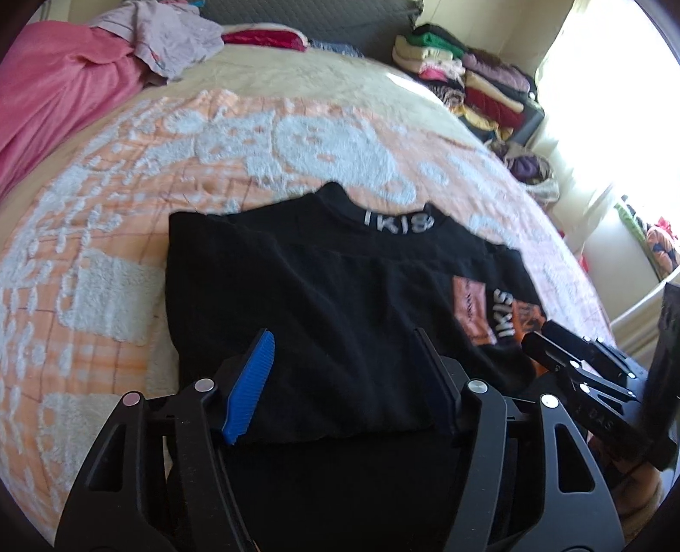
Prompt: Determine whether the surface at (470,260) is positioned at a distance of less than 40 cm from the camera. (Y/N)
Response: Y.

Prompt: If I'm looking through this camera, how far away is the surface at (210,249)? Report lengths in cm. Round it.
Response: Estimated at 16 cm.

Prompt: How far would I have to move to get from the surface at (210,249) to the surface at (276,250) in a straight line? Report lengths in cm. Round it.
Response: roughly 5 cm

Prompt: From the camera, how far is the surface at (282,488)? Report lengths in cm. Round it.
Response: It's 11 cm away.

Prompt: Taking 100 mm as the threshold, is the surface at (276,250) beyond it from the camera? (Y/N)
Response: Y.

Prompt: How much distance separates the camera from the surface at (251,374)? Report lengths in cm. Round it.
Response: I'd estimate 8 cm.

